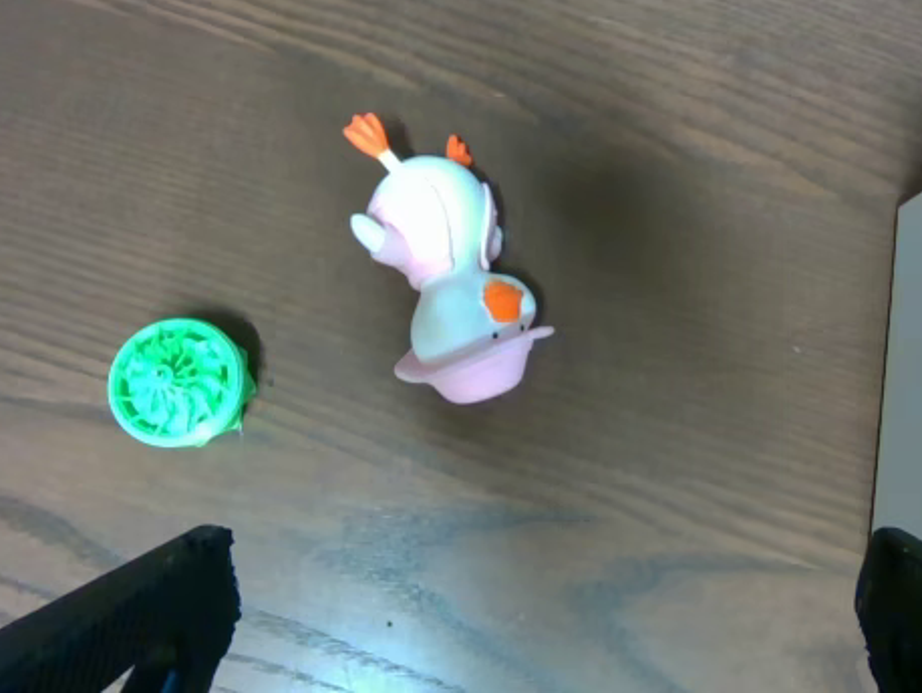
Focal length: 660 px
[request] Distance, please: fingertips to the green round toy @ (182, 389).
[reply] 21.4 cm.
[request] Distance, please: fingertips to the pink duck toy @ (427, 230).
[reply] 18.7 cm.
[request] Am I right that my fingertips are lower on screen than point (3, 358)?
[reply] Yes.
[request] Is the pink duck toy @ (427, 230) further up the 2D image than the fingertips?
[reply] Yes.
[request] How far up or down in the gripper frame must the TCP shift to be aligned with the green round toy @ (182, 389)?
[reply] Down 6.2 cm.
